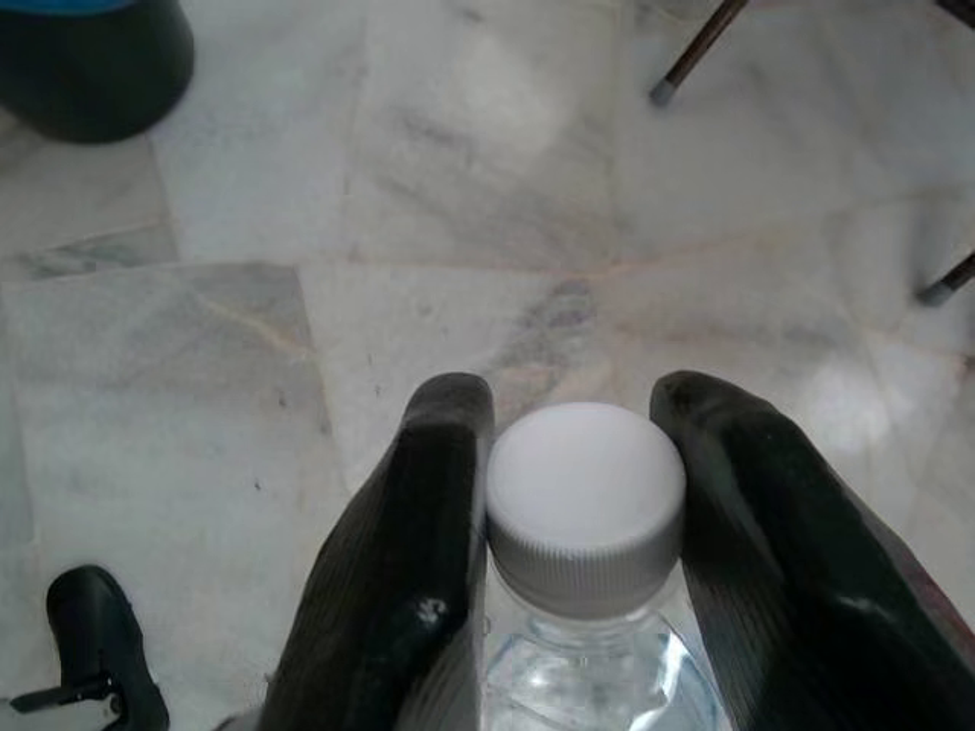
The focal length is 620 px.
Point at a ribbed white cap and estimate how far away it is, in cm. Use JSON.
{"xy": [584, 475], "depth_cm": 8.1}
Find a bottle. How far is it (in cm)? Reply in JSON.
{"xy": [573, 509], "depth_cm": 7.6}
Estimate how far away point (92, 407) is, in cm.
67.0
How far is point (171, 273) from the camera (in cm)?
69.7
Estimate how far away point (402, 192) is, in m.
0.73
